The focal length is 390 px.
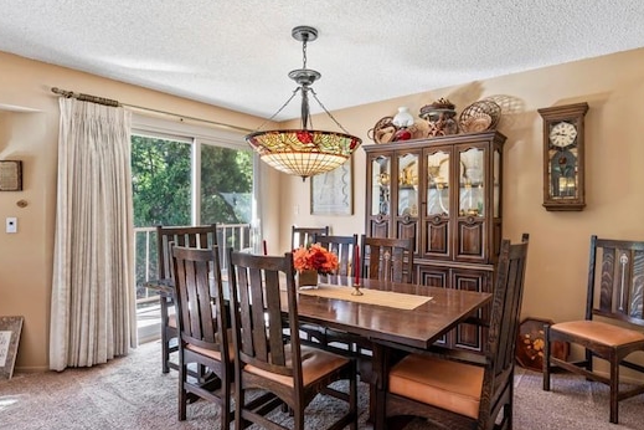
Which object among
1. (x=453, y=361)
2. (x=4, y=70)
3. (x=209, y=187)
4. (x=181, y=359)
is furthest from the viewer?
(x=209, y=187)

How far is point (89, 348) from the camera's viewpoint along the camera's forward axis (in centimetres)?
324

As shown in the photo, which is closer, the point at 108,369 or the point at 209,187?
the point at 108,369

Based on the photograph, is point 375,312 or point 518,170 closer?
point 375,312

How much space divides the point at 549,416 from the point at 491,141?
6.53 feet

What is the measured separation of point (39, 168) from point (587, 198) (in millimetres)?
4336

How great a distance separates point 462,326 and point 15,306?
359 cm

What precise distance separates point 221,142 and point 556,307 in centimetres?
378

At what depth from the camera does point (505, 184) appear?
10.9ft

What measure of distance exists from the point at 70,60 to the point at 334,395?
316 cm

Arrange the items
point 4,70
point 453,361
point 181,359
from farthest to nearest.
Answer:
point 4,70
point 181,359
point 453,361

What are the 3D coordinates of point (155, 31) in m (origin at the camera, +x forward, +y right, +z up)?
(2.60, -1.09, 1.21)

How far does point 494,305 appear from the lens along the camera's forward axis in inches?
63.4

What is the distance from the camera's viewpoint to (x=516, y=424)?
2264 millimetres

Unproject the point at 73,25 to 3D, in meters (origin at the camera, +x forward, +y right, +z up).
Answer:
(2.53, -1.58, 1.21)

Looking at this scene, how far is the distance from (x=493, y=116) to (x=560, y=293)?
62.1 inches

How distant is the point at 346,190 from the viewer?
4445mm

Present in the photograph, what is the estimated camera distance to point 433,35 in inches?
102

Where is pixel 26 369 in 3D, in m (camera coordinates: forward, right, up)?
(3.19, -2.33, -1.22)

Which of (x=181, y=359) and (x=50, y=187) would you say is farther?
(x=50, y=187)

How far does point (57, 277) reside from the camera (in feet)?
10.4

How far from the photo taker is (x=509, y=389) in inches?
78.0

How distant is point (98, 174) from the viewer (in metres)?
3.37
